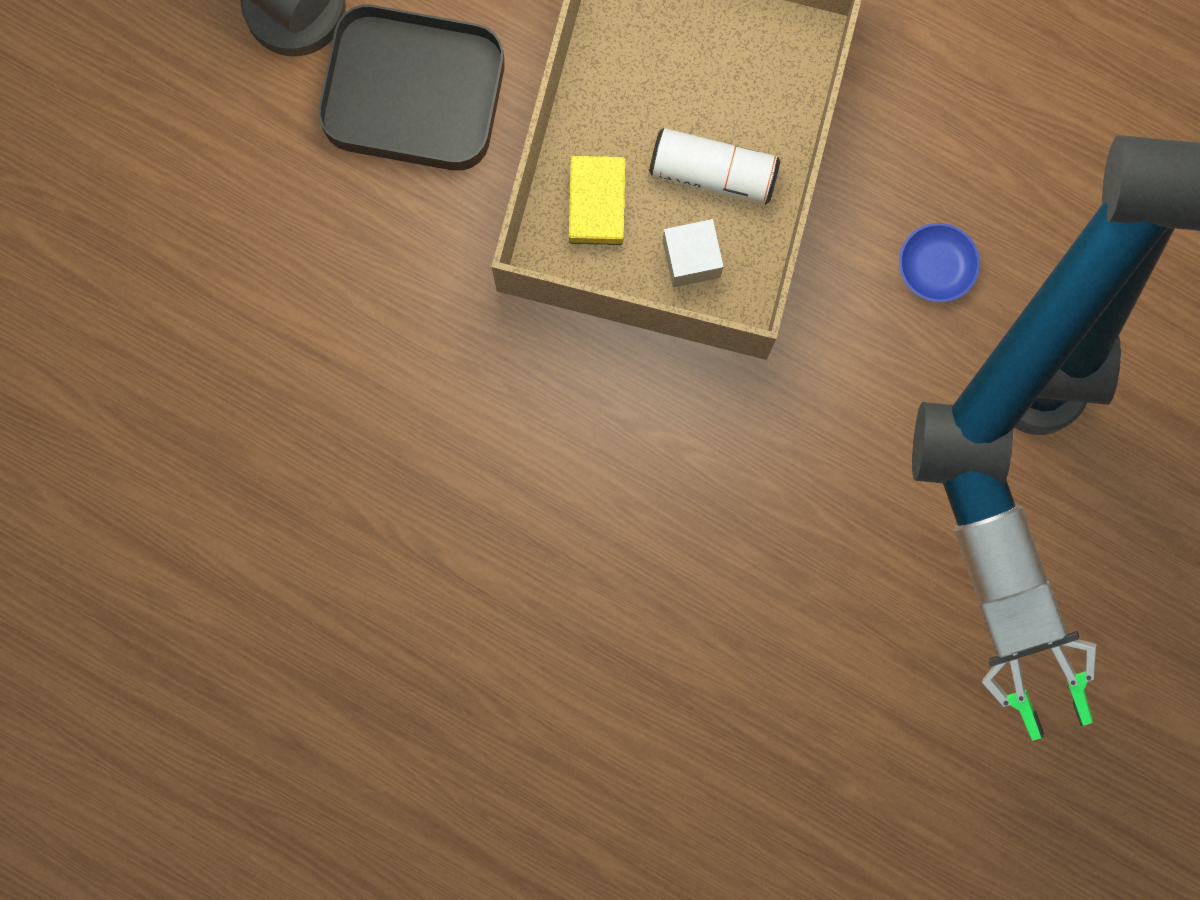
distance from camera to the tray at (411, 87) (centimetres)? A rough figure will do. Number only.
233
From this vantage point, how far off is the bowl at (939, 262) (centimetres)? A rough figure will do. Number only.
230
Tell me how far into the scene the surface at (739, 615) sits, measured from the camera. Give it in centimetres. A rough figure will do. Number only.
225
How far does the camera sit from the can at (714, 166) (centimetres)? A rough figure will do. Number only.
226
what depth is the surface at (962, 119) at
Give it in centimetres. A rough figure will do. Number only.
233
